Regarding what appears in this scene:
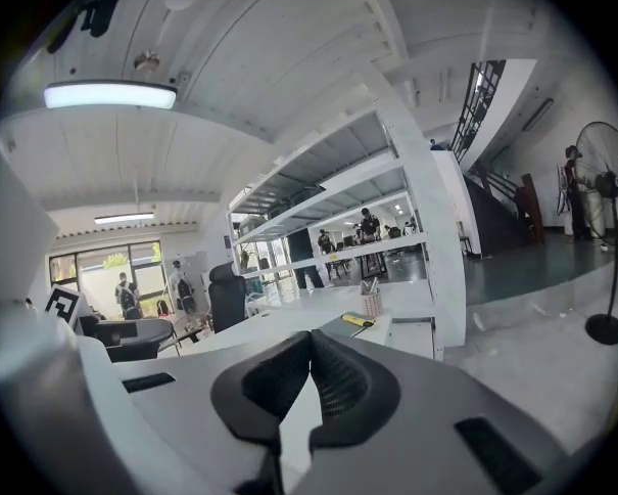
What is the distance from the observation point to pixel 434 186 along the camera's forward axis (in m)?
1.00

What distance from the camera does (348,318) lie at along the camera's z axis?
0.57 meters

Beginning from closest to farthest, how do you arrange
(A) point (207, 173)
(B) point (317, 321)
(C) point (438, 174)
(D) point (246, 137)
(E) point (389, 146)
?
(B) point (317, 321) → (C) point (438, 174) → (E) point (389, 146) → (D) point (246, 137) → (A) point (207, 173)

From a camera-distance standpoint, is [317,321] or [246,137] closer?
[317,321]

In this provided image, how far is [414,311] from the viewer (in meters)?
0.80

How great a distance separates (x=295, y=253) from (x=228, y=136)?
2028 millimetres

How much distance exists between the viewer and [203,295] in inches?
159.66

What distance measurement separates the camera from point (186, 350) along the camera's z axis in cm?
54.7

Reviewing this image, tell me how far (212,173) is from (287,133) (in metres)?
1.63

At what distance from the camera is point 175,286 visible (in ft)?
11.09

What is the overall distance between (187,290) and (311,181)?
13.991 ft

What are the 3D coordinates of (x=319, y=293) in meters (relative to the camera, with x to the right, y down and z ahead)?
(0.118, 0.524, 1.731)

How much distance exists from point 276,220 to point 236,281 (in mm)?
671

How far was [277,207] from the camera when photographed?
1587 mm

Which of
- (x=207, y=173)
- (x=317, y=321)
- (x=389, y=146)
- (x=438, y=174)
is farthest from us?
(x=207, y=173)

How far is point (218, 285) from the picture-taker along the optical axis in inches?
53.90

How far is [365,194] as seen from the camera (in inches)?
50.49

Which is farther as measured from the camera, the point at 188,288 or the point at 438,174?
the point at 188,288

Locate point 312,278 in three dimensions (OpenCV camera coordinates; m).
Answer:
(0.048, 0.482, 2.351)

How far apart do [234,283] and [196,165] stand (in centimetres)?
233.0

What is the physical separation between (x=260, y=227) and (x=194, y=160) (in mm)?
1909

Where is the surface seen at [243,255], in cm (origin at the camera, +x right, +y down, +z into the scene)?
(-102.4, 11.6, 231.2)

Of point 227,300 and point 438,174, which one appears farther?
point 227,300
